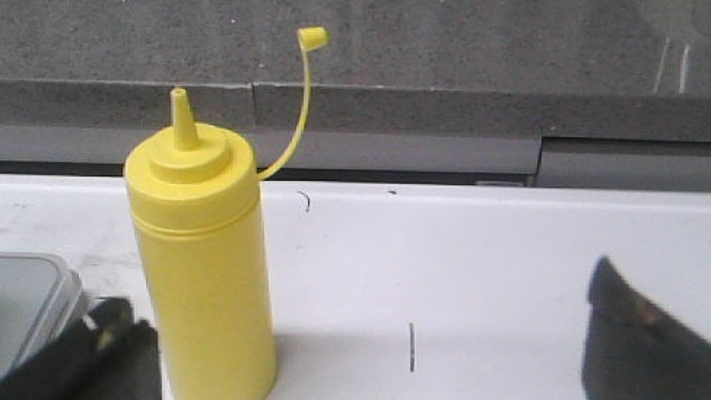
Tell me which way, left or right, the TCP should go for the tall yellow plastic squeeze bottle.
[a] left [b] right
=> a
Let me know the depth of the tall yellow plastic squeeze bottle.
[a] 32 centimetres [b] 15 centimetres [c] 22 centimetres
=> a
